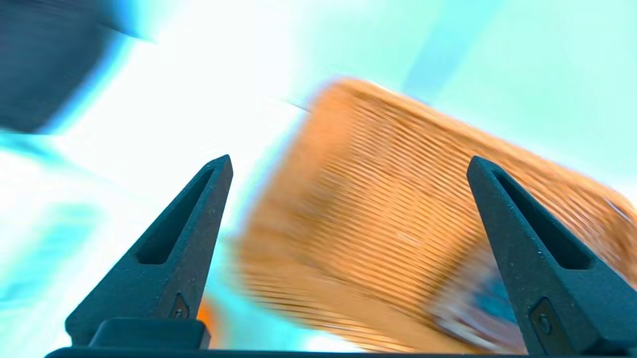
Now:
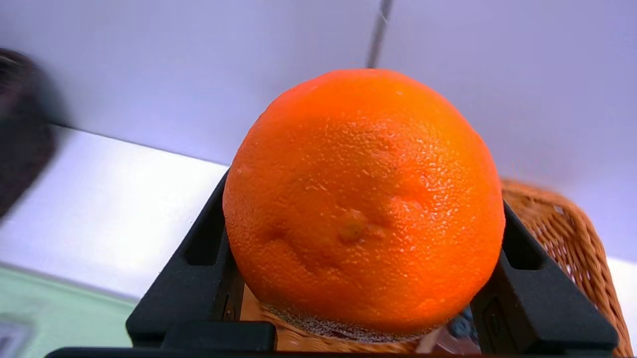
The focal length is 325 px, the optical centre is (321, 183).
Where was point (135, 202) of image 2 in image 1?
[198, 125]
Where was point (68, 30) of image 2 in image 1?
out of view
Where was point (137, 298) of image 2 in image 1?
hidden
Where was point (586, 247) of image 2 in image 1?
out of view
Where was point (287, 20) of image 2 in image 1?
out of view
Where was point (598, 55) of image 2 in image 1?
out of view
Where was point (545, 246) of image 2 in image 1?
[595, 248]
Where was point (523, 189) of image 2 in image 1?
[591, 188]
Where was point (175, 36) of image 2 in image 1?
out of view
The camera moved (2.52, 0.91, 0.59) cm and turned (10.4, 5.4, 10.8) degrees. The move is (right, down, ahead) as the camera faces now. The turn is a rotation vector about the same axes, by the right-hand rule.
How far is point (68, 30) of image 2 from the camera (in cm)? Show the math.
In image 1: out of view, so can't triangulate
Depth ≈ 28.6 cm
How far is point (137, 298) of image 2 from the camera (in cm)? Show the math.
In image 1: hidden, so can't triangulate
Depth ≈ 28.7 cm
